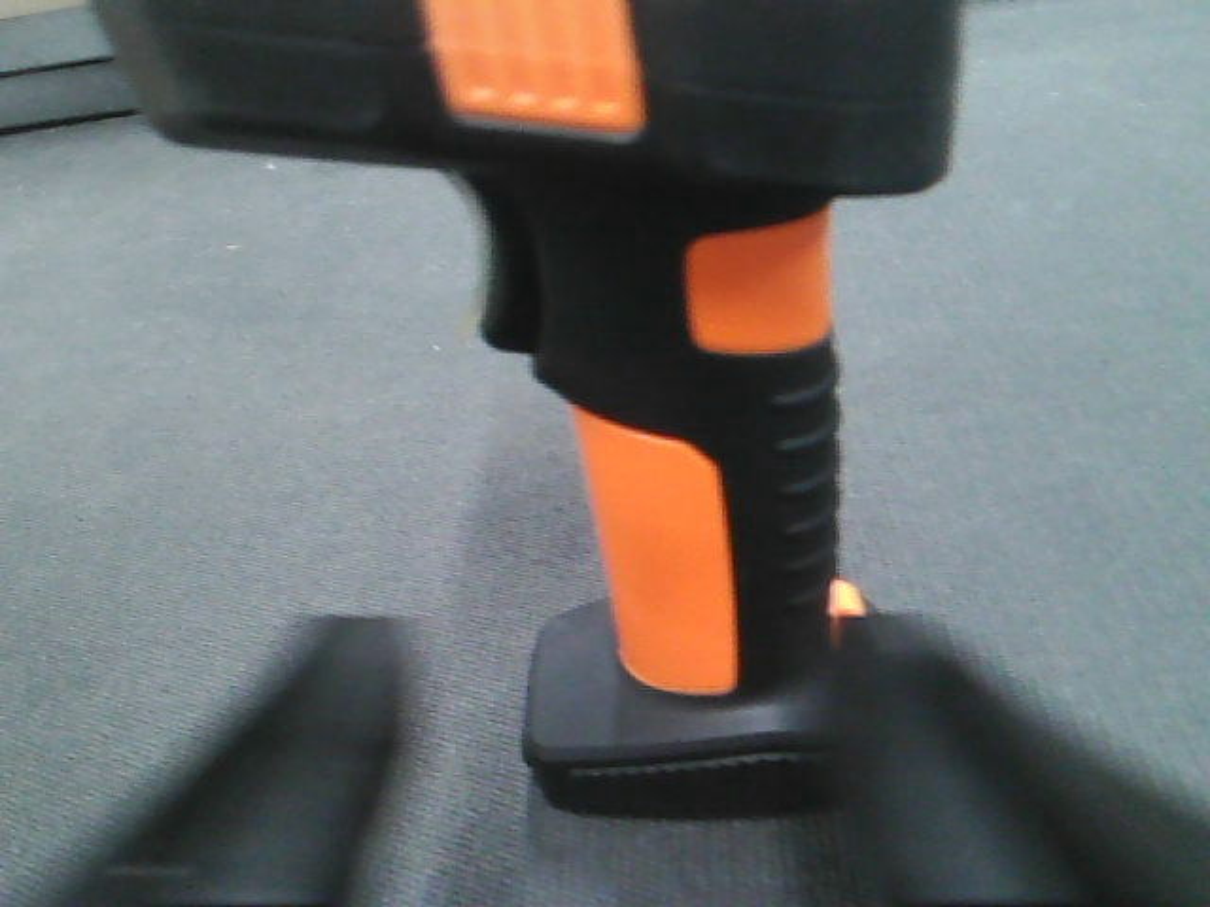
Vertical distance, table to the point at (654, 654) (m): 0.06
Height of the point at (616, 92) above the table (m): 0.15
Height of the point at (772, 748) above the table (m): 0.05
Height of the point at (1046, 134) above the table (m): 0.00
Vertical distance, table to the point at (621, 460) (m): 0.10
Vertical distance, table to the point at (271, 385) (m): 0.00
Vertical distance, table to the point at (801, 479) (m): 0.10
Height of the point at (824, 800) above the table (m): 0.04
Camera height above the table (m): 0.17
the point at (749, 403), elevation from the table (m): 0.11
